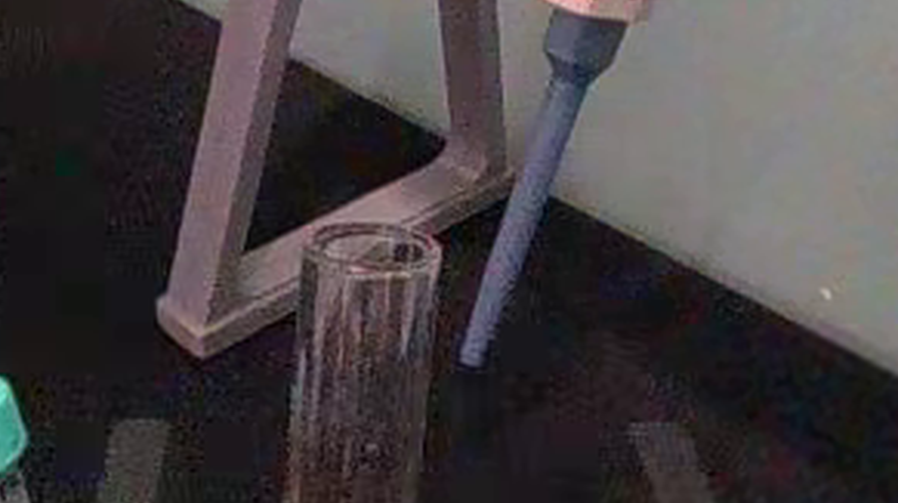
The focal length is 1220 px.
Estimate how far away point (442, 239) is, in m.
0.474
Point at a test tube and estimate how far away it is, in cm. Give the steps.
Position in the image: (359, 452)
Endpoints: (288, 469), (418, 480)
Size in the image = sqrt((418 - 288)**2 + (480 - 469)**2) = 130 px
Actual size ~ 1.7 cm
Depth = focal length * actual size / size in the image = 1220 * 1.7 / 130 = 16.0 cm
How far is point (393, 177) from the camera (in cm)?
51.6
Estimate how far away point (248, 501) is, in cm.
35.4
